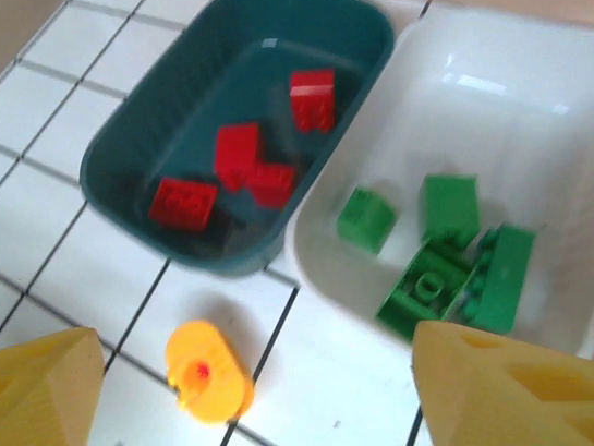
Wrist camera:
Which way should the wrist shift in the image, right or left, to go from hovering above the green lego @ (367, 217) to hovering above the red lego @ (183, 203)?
Left.
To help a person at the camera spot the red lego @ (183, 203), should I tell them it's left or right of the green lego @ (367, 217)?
Left.
